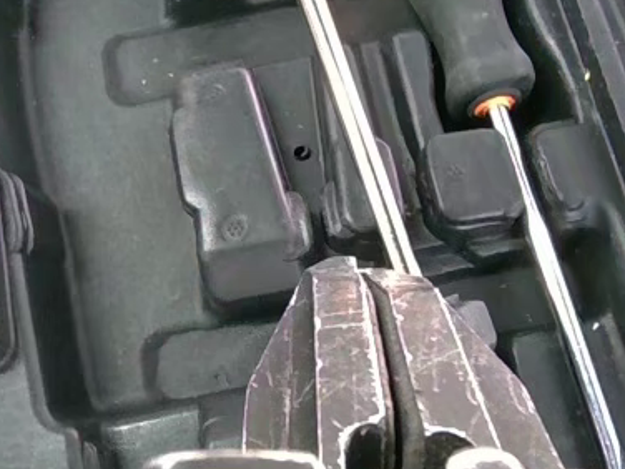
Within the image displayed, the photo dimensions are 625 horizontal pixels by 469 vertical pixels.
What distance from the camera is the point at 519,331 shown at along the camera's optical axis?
132 mm

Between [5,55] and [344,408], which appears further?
[5,55]

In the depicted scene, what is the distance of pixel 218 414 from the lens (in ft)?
0.40

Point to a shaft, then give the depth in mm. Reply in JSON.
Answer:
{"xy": [338, 93], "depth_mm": 137}

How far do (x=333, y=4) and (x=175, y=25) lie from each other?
3.9cm

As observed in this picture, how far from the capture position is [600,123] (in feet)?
0.44

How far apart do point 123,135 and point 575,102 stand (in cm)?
10.1

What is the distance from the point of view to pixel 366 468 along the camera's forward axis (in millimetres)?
66

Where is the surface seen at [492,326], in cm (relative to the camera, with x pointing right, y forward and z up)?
(3.8, 13.6, -1.9)

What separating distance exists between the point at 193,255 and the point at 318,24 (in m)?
0.06

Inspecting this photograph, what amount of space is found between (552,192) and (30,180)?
0.11 m

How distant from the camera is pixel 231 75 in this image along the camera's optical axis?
13.9 centimetres

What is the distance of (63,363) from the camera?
13.0 centimetres

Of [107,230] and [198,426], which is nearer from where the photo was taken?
[198,426]

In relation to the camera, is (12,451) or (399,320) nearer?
(399,320)

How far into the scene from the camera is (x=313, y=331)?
8.0cm

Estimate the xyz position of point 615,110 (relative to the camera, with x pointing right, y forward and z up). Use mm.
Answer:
(59, 129, 24)

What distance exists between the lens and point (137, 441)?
0.13 m
